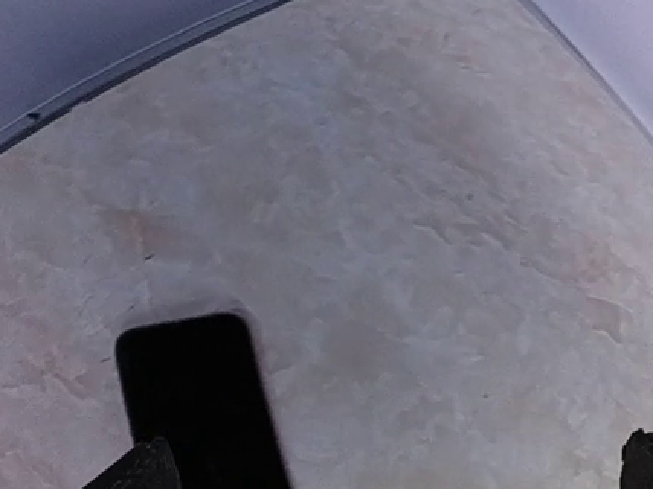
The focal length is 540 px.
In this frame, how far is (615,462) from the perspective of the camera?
0.310 meters

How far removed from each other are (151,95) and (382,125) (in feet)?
0.503

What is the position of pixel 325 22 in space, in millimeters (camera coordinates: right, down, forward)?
(-3, -165, 377)

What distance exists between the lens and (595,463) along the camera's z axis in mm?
306

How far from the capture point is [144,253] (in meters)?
0.285

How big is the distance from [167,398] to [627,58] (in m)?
0.485

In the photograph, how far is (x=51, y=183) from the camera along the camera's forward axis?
28.3 cm

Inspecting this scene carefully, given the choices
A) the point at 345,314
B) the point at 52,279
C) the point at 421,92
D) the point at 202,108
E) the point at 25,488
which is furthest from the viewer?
the point at 421,92

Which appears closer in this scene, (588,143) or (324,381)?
(324,381)

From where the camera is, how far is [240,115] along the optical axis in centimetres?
33.1

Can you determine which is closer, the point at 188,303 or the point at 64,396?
the point at 64,396

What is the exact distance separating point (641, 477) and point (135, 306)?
9.84 inches

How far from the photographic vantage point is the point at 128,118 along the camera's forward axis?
1.016ft

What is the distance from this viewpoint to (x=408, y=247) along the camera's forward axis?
0.328 metres

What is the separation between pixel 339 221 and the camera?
32.2 centimetres

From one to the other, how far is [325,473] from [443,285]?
0.437ft

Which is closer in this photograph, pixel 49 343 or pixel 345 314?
pixel 49 343

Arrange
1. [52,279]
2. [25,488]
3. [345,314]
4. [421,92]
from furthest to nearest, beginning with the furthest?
[421,92]
[345,314]
[52,279]
[25,488]

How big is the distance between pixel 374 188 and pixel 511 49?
8.01 inches

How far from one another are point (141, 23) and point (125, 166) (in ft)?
0.418

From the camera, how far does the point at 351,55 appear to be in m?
0.372

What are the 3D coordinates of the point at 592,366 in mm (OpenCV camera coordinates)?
(180, 87, 332)

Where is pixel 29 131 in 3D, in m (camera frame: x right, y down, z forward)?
(-0.209, -0.074, 0.333)
